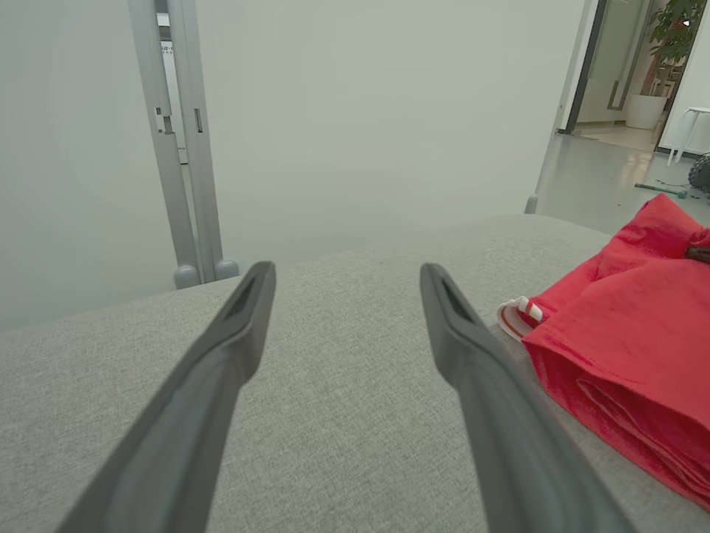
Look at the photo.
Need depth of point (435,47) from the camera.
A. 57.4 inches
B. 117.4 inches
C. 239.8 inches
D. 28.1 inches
D
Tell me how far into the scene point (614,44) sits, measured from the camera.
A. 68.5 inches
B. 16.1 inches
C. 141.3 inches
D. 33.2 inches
C
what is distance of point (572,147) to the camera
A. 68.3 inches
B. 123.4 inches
B
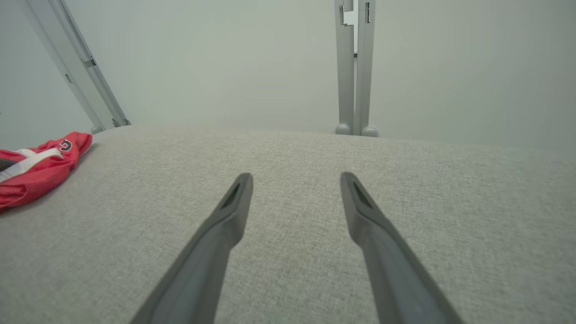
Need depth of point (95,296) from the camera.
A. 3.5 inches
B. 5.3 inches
B
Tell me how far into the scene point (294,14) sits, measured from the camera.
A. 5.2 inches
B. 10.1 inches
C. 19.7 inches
C
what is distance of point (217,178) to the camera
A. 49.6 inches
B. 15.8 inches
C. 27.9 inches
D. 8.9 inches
D
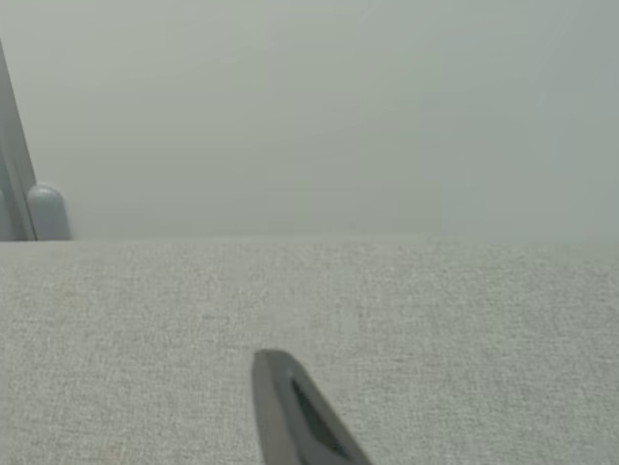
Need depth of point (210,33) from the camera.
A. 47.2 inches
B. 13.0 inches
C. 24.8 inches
C
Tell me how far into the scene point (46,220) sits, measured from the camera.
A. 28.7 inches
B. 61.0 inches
A
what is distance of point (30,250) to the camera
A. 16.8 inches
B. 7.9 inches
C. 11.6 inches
A
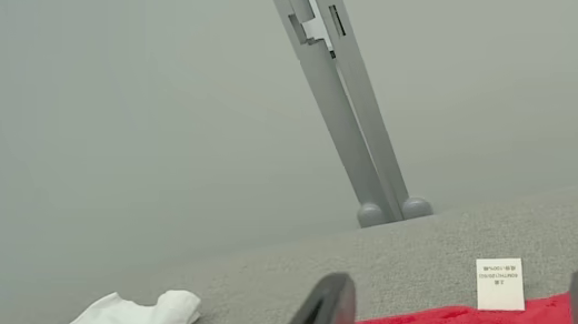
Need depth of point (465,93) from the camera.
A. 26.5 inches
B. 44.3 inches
A
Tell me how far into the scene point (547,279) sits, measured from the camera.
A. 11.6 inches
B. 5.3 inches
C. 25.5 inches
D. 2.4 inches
A
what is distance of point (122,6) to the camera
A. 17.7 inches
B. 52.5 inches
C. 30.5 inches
C
